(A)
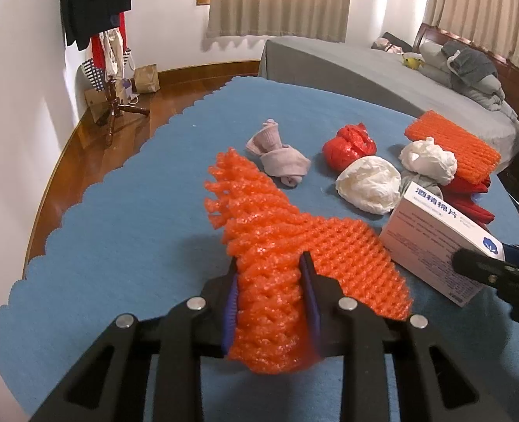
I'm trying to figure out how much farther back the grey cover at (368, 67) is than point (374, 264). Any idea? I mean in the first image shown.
85.1 centimeters

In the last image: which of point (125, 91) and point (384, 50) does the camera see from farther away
Point (384, 50)

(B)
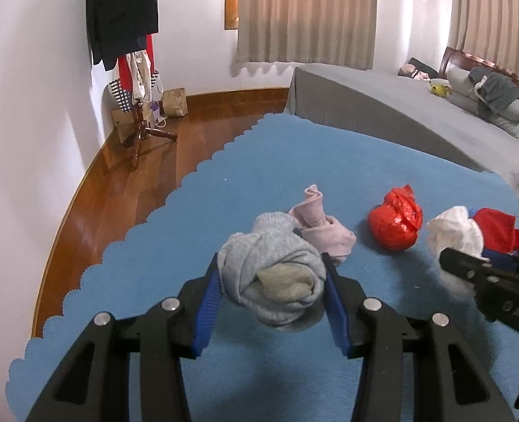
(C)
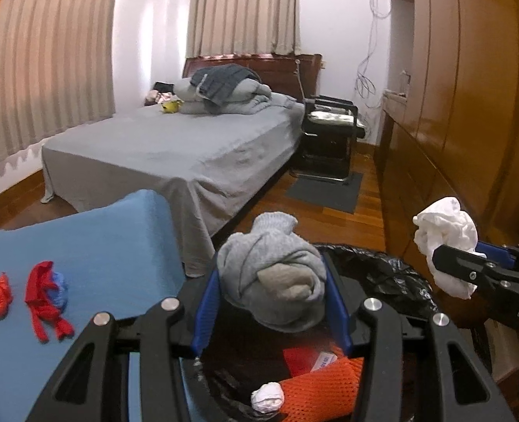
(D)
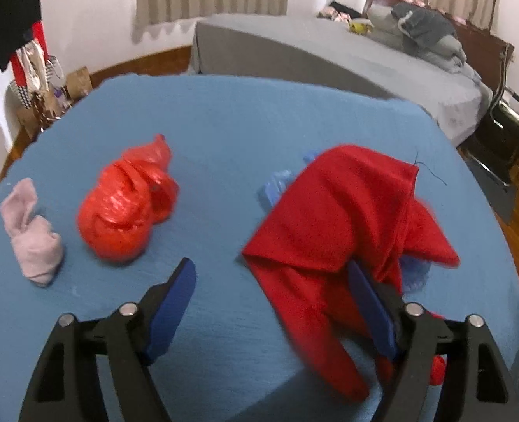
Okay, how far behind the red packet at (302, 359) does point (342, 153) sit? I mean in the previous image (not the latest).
182.2 centimeters

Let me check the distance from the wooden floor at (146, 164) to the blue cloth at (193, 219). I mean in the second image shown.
136.0 centimeters

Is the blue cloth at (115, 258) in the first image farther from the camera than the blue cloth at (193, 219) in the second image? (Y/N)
N

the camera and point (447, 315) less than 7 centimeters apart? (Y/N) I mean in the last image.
N

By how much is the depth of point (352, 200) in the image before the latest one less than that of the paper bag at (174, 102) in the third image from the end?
36.0 centimeters

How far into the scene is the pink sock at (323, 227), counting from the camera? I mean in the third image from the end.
20.6 centimeters

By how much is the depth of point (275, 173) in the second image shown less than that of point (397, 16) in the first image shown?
171.9 centimeters

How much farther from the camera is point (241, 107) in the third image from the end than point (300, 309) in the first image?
209.9 centimeters

